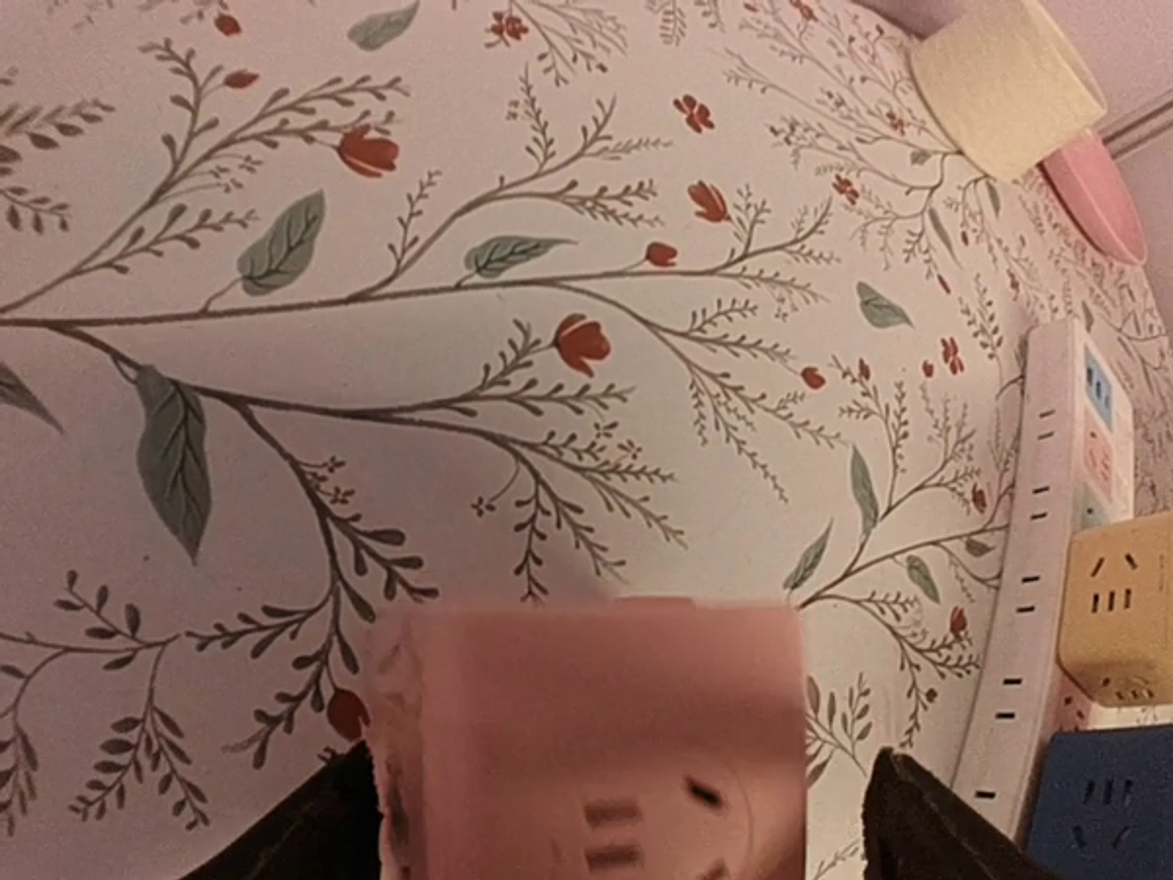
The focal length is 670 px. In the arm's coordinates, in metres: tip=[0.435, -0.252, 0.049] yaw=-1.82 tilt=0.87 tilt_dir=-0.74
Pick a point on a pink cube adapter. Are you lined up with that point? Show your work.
Pink cube adapter: at (597, 785)
Where the gripper would land if it went straight down: (621, 796)
Offset right in the image: about -0.013 m
Offset up in the image: about 0.006 m
Image right, in the arm's axes = (cos(yaw), sin(yaw)) = (cos(-1.82), sin(-1.82)) = (-0.247, -0.969)
Image up, in the arm's axes = (-sin(yaw), cos(yaw)) = (0.969, -0.247)
Move = offset right * image right + offset up * image up = -0.013 * (-0.247, -0.969) + 0.006 * (0.969, -0.247) = (0.009, 0.011) m
Goal = tip + move = (0.435, -0.252) + (0.009, 0.011) = (0.444, -0.241) m
Length of the move = sqrt(0.009^2 + 0.011^2) = 0.014 m
Lined up (within 0.02 m)? 0.014 < 0.02, so yes
